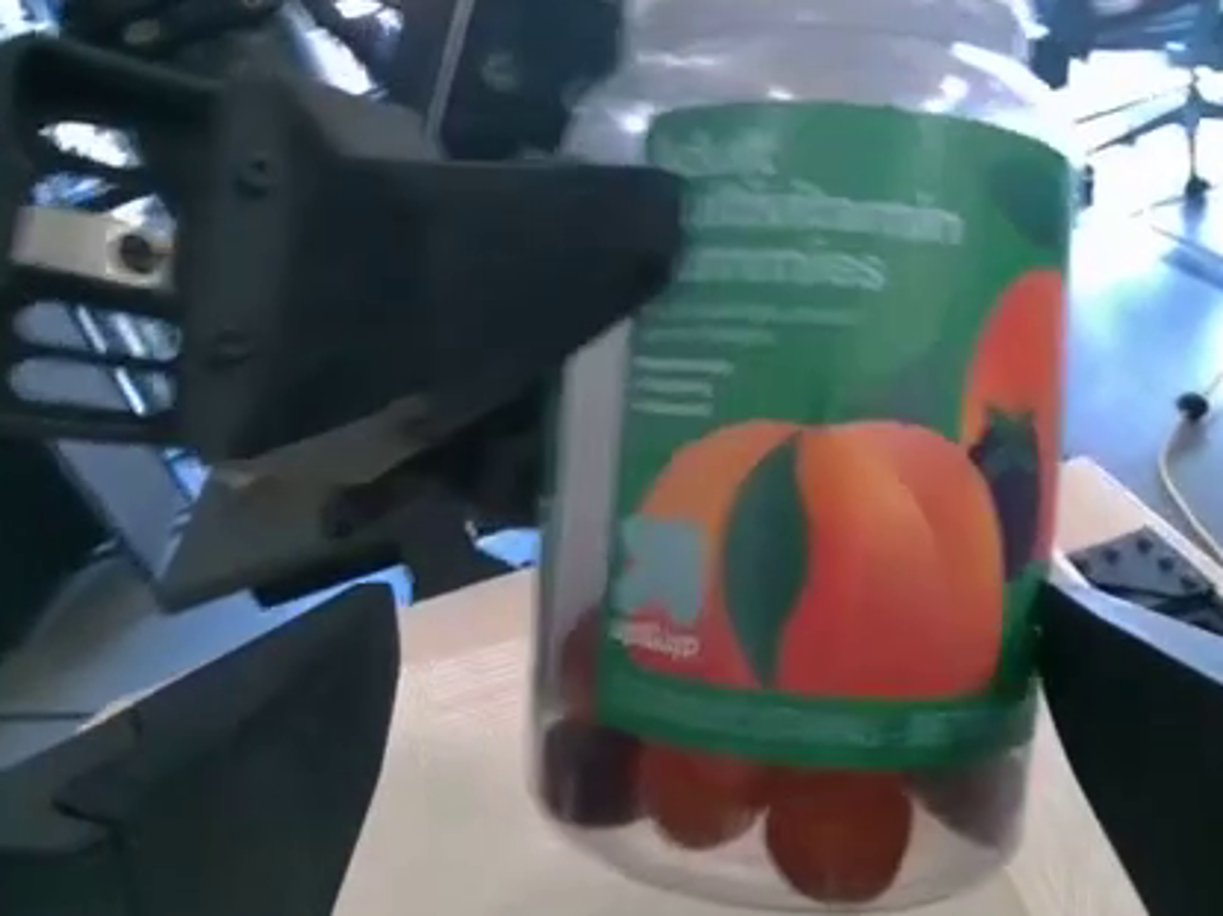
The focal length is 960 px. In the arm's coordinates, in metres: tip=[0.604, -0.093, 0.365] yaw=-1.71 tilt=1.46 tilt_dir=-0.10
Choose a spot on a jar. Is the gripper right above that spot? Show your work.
Jar: at (817, 425)
Going straight down, the gripper lands at: (735, 619)
Error right in the picture ≈ 0.015 m
Error up in the picture ≈ -0.006 m, ignoring height (the point only appears above the landing spot because of the viewpoint)
Picture right, in the arm's axes = (cos(yaw), sin(yaw)) = (cos(-1.71), sin(-1.71)) = (-0.139, -0.990)
Picture up, in the arm's axes = (-sin(yaw), cos(yaw)) = (0.990, -0.139)
Move = error right · picture right + error up · picture up = 0.015 · (-0.139, -0.990) + (-0.006) · (0.990, -0.139) = (-0.008, -0.014) m
Goal = tip + move = (0.604, -0.093) + (-0.008, -0.014) = (0.596, -0.107) m
Distance to move = √((-0.008)² + (-0.014)²) = 0.016 m
Lined up (within 0.02 m)? 0.016 < 0.02, so yes
